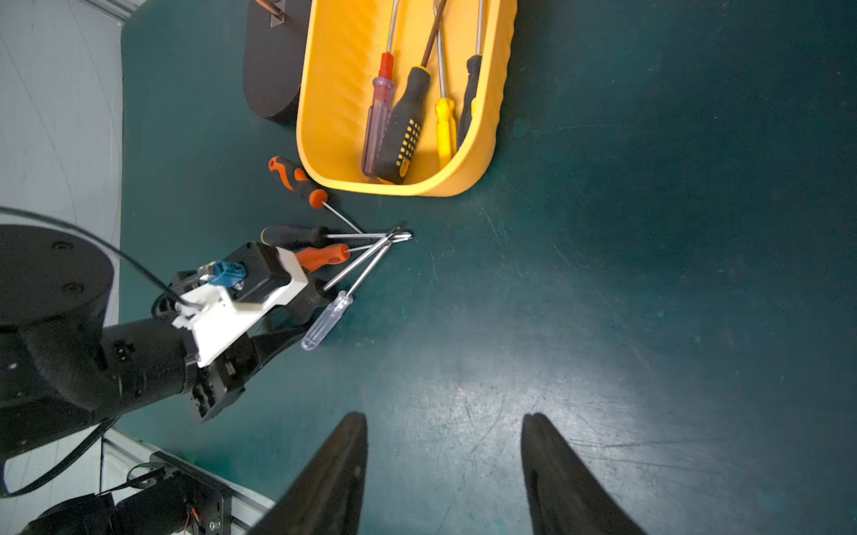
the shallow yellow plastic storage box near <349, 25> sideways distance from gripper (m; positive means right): -0.08
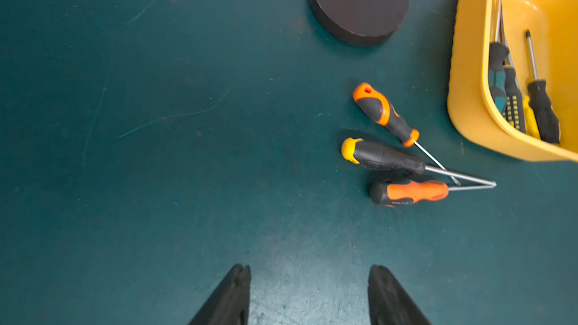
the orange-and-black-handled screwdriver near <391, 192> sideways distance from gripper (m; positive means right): 0.07
